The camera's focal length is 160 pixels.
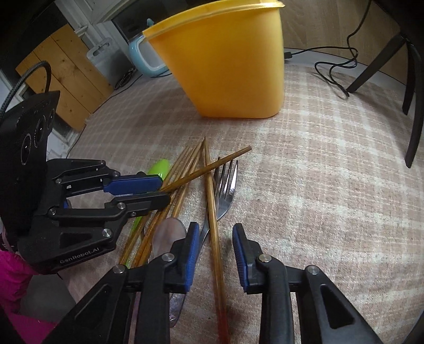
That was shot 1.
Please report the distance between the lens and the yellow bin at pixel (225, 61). 11.7 centimeters
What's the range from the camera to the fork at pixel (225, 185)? 15.6 centimeters
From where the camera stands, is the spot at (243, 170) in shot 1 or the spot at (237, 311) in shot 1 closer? The spot at (237, 311) in shot 1
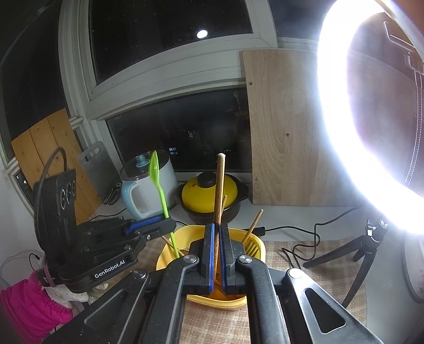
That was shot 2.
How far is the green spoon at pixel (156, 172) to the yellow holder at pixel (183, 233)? 12.6 centimeters
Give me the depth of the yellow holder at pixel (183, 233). 24.9 centimeters
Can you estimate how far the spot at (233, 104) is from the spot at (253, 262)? 45.4 centimeters
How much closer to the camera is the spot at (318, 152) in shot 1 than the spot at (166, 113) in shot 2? 36.1 centimeters
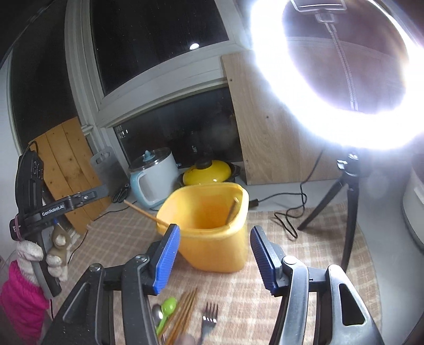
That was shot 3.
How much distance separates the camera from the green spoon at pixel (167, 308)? 22.7 centimeters
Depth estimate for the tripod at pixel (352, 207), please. 18.3 centimeters
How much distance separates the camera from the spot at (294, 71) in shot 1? 21.1 centimeters
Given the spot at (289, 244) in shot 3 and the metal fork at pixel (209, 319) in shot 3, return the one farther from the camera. The spot at (289, 244) in shot 3
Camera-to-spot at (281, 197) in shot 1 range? 13.7 centimeters
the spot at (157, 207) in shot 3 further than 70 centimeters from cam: No
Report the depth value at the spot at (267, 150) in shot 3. 45.2 centimeters
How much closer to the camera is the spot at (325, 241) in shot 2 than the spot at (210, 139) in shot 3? 29.6 centimeters
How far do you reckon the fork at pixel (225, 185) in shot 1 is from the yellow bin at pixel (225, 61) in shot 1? 12.0 centimeters
